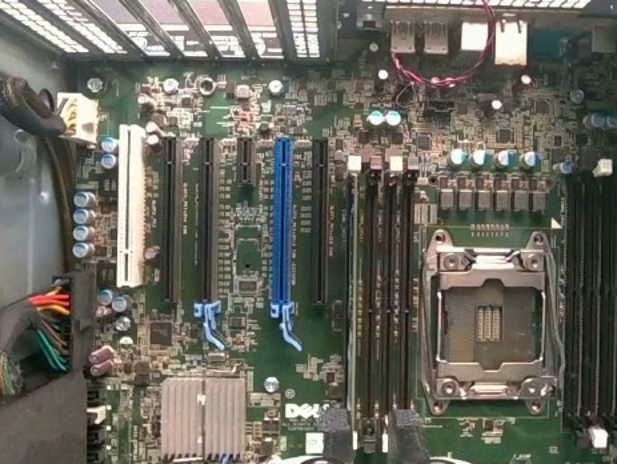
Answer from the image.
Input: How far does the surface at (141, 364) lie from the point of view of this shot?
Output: 298 mm
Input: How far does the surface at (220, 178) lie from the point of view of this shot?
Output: 297 mm
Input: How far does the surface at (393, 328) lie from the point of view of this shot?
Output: 292 mm
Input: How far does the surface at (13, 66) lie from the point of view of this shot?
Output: 254 mm
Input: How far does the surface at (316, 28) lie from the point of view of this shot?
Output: 240 mm
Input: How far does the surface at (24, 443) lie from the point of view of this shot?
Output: 222 mm
